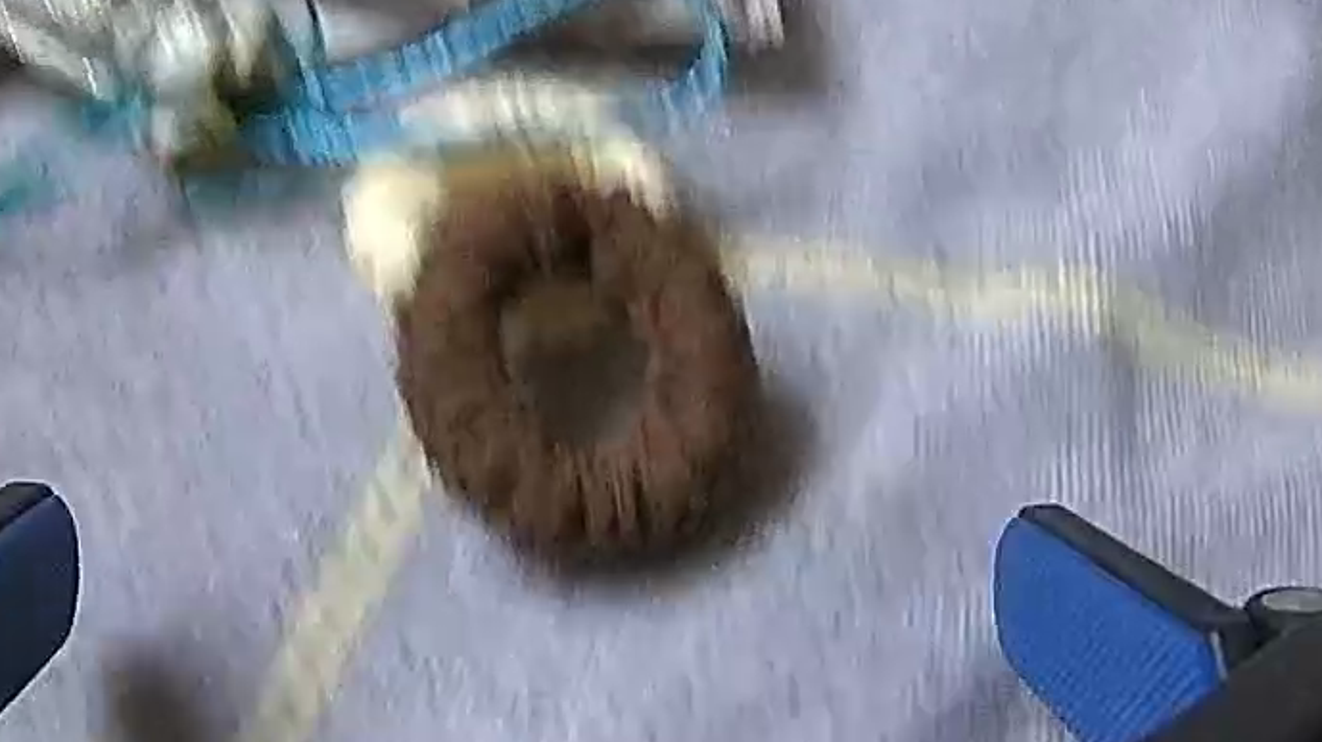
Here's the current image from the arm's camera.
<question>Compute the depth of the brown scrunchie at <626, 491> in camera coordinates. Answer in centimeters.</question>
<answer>It's roughly 15.2 centimeters from the lens.</answer>
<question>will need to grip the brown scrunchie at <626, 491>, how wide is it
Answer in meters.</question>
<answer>Something like 0.041 meters.</answer>
